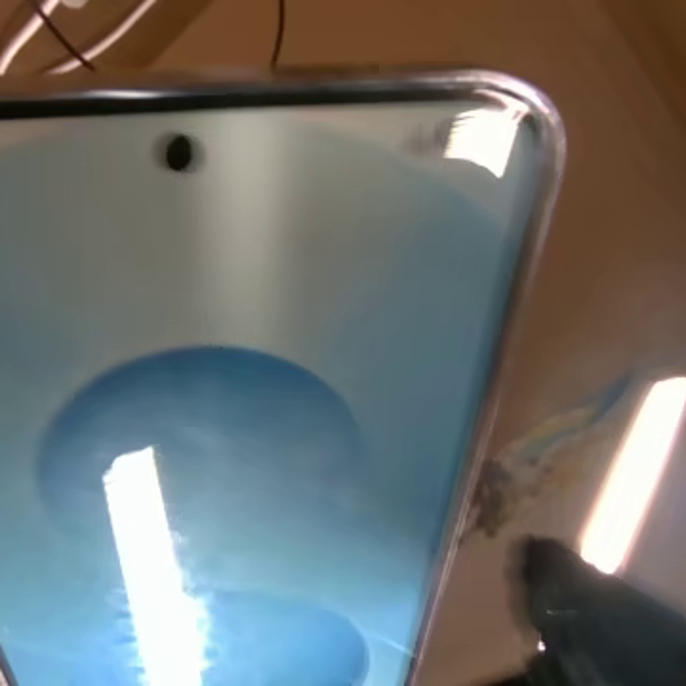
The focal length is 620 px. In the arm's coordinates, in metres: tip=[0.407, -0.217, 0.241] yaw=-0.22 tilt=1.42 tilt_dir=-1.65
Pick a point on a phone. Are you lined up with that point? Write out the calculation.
Phone: pixel (170, 284)
Where the gripper would land if lowered straight down: (252, 563)
Gap right in the image ≈ 0.024 m, after correcting for the viewing angle (in raw pixels, the point is left of the landing spot)
Gap up in the image ≈ 0.016 m
Image right, in the arm's axes = (cos(yaw), sin(yaw)) = (cos(-0.22), sin(-0.22)) = (0.976, -0.218)
Image up, in the arm's axes = (-sin(yaw), cos(yaw)) = (0.218, 0.976)
Move = gap right · image right + gap up · image up = 0.024 · (0.976, -0.218) + 0.016 · (0.218, 0.976) = (0.027, 0.010) m
Goal = tip + move = (0.407, -0.217) + (0.027, 0.010) = (0.434, -0.207) m
Length of the move = √(0.027² + 0.010²) = 0.029 m
Lined up (within 0.02 m)? 0.029 ≥ 0.02, so no
